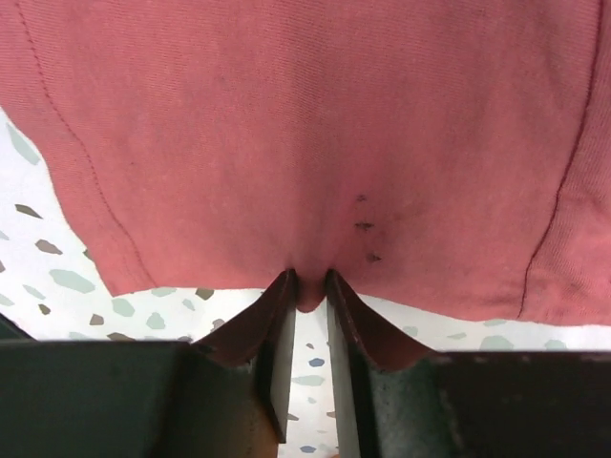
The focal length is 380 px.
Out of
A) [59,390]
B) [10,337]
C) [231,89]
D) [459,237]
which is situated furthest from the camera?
[10,337]

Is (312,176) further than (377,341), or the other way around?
(312,176)

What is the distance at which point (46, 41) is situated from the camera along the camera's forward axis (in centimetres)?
10.1

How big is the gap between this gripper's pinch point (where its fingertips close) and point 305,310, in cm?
2.1

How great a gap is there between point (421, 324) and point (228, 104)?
0.12 meters

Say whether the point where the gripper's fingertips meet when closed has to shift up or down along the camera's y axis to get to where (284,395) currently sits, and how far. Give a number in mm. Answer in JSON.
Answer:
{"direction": "down", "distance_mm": 23}

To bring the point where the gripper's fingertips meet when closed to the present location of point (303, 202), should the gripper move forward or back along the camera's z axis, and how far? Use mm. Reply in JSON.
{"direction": "back", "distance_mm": 25}

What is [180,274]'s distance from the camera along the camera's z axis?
0.16 meters

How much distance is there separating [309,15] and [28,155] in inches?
4.32

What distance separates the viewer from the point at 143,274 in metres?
0.16

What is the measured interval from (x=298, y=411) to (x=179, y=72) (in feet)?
0.71

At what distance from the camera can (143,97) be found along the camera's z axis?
0.358ft

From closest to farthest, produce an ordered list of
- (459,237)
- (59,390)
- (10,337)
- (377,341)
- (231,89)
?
(59,390) → (377,341) → (231,89) → (459,237) → (10,337)

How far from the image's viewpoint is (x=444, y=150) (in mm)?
108

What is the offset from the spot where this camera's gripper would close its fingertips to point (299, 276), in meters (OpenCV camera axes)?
(-0.004, -0.002, -0.002)

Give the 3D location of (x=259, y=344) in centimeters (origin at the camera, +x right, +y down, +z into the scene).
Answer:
(-1.1, 2.3, 7.7)

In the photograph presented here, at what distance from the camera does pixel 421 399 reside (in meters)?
0.03

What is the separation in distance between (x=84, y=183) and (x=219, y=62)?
2.81 inches

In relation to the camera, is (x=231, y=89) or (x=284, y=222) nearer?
(x=231, y=89)

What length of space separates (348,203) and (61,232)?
0.396ft

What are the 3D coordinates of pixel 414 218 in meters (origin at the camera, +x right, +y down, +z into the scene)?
(0.034, -0.006, 0.125)

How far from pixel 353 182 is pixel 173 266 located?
0.09 metres

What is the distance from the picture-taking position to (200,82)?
10.4 cm

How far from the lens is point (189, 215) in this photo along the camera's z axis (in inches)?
5.38

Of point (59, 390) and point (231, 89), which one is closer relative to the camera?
point (59, 390)

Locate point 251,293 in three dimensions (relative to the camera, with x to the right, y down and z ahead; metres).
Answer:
(-0.027, 0.026, 0.165)

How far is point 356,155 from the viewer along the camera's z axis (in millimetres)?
113
